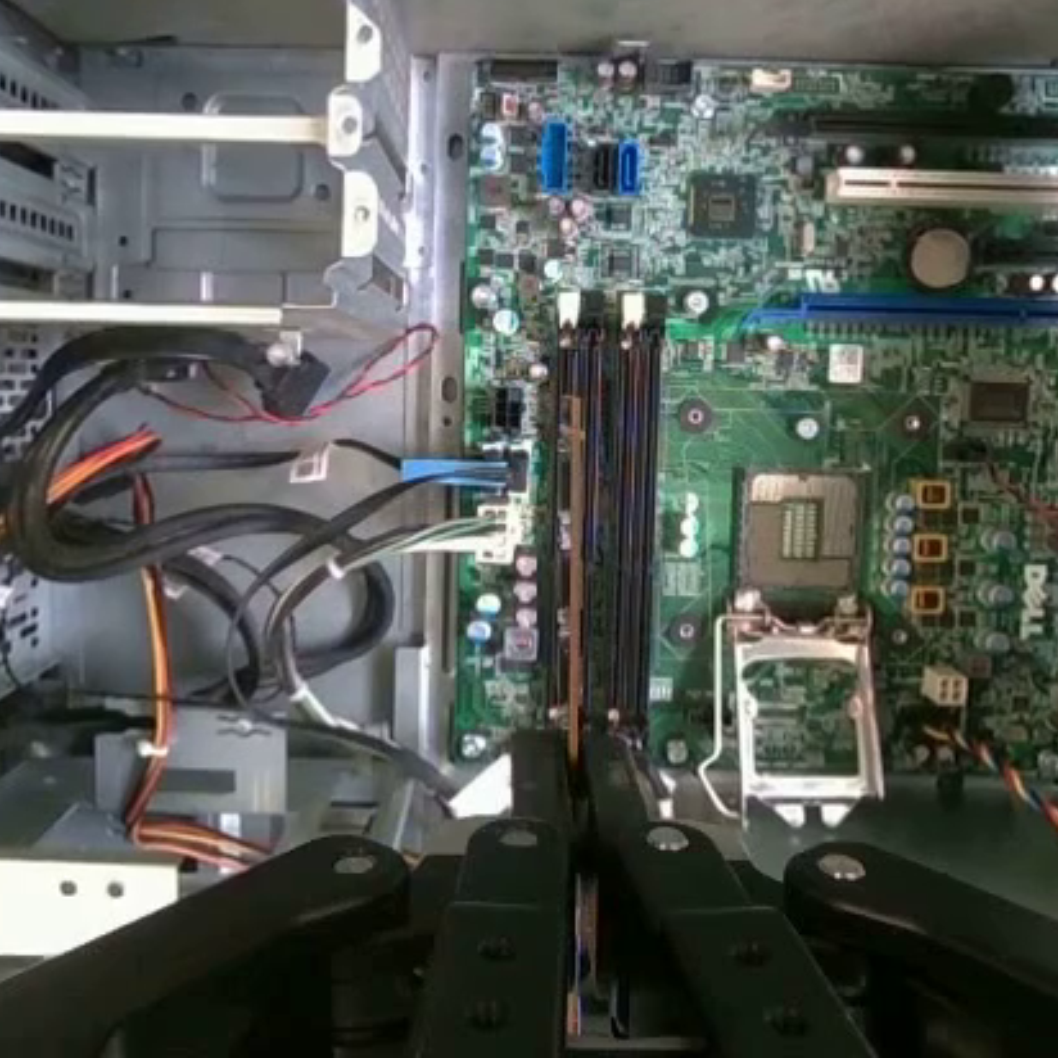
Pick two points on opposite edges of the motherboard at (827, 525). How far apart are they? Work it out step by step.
Physical size ≈ 24.4 cm
Edges: (817, 800), (844, 68)
Size in the image = sqrt((844 - 817)^2 + (800 - 68)^2) = 732 px
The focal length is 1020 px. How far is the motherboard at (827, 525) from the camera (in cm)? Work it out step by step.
Depth = focal length * physical size / size in the image = 1020 * 24.4 / 732 = 34.0 cm
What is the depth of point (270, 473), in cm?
36.1
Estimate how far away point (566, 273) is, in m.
0.344
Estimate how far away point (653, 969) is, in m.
0.096
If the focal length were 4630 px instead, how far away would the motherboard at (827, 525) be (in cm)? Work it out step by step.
Depth = focal length * physical size / size in the image = 4630 * 24.4 / 732 = 154.3 cm
